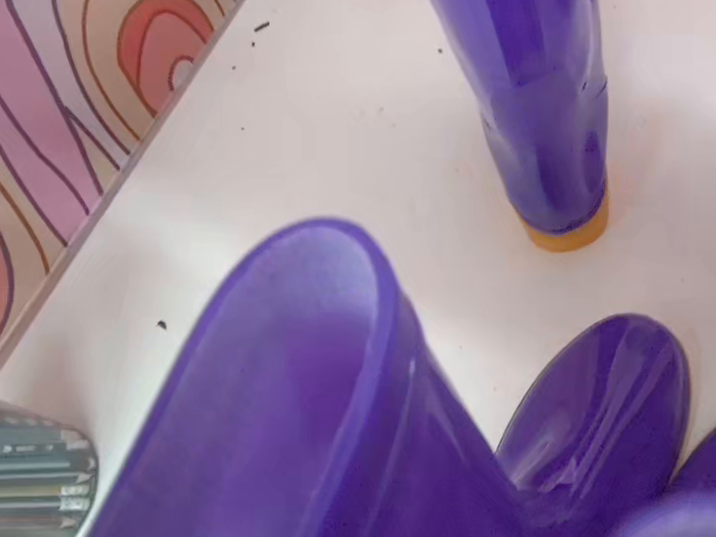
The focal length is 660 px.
<question>Report the depth difference of point column 12, row 221 with respect to point column 7, row 427. [cm]</question>
<answer>17.5</answer>
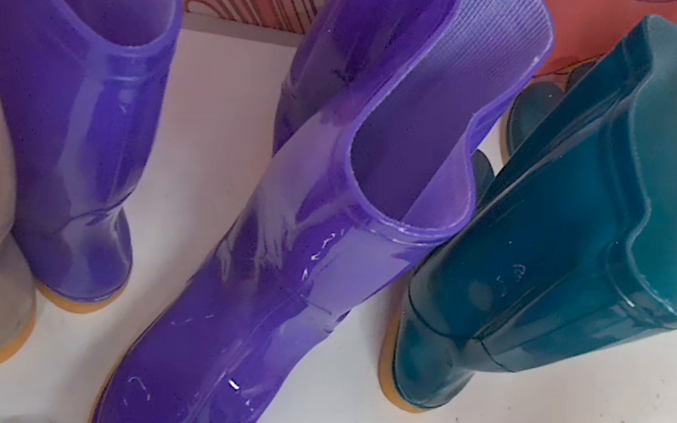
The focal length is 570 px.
<question>Report the depth difference of point column 246, row 413 with respect to point column 444, row 35. [cm]</question>
<answer>11.4</answer>
